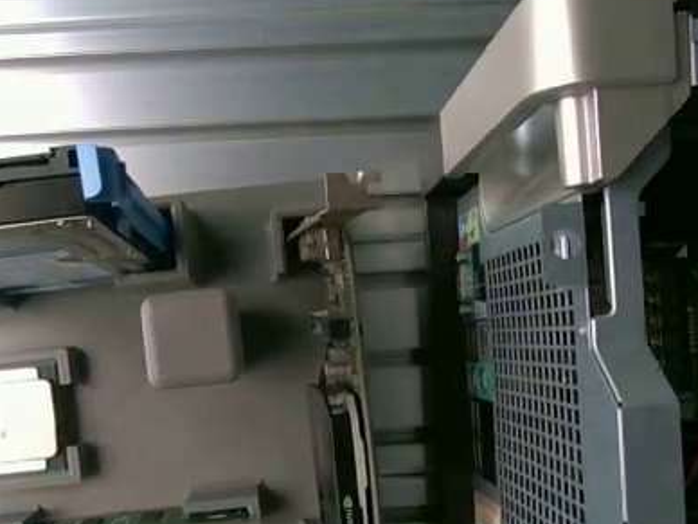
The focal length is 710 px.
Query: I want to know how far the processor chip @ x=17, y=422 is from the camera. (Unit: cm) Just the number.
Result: 31.7
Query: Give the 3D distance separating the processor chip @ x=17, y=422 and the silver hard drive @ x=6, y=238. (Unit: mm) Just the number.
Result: 143
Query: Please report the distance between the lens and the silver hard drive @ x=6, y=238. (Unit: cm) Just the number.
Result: 21.3
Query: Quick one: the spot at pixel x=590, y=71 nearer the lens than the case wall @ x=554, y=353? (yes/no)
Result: Yes.
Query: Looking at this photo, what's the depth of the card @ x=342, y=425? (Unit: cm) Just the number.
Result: 27.4
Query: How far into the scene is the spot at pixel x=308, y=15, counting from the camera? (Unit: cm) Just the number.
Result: 38.0
